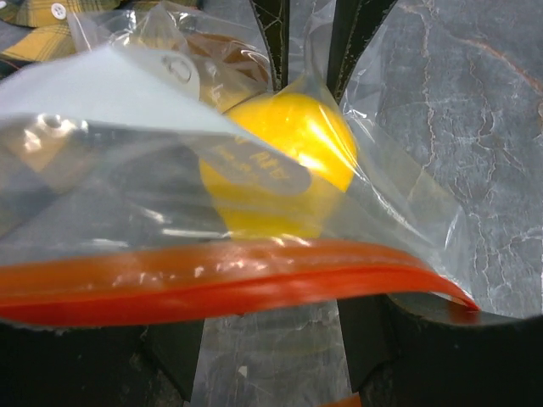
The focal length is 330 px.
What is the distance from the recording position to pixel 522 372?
40 millimetres

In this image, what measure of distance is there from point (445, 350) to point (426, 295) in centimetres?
3.7

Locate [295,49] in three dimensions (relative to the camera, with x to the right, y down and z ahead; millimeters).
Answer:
(15, -125, 269)

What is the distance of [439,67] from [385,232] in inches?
5.94

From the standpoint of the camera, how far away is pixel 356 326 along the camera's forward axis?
0.106m

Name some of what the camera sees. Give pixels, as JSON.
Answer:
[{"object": "strip", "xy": [212, 284]}]

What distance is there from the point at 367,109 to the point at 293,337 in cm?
15.8

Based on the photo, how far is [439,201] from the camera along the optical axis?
190 millimetres

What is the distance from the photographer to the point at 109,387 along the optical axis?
0.201 ft

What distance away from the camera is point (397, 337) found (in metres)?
0.071

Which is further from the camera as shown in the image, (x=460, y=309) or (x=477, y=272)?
(x=477, y=272)

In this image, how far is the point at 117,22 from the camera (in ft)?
0.932

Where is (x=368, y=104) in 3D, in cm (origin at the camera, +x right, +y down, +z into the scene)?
(6.5, -6.9, 23.2)

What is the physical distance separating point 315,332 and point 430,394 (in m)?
0.100

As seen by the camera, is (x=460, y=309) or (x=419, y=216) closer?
(x=460, y=309)

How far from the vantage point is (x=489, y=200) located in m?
0.188

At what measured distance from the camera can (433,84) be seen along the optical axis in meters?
0.239
